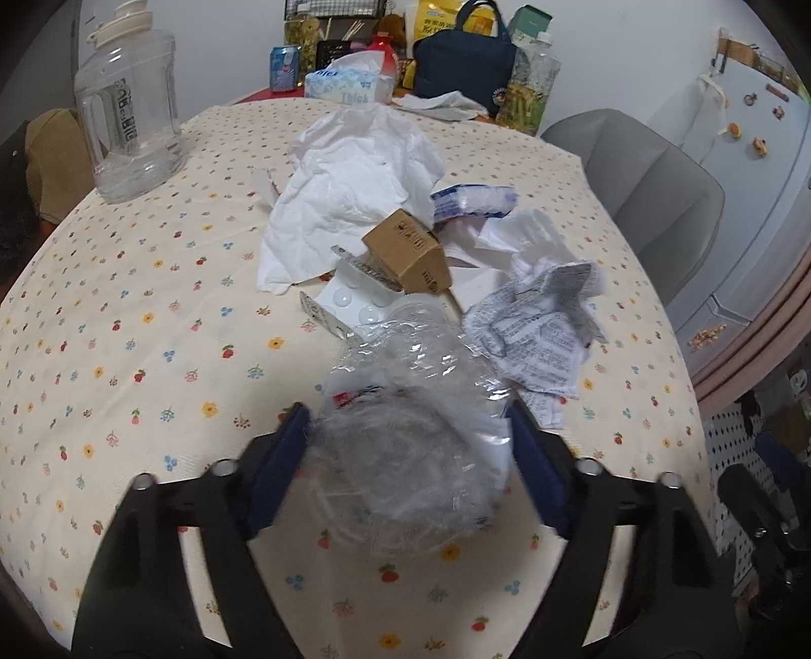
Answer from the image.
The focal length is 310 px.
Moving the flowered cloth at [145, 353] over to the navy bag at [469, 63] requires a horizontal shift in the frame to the right.
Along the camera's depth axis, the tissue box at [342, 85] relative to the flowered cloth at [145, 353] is farther.
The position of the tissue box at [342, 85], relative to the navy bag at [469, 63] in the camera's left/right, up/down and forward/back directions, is 23 cm left, 13 cm down and 5 cm back.
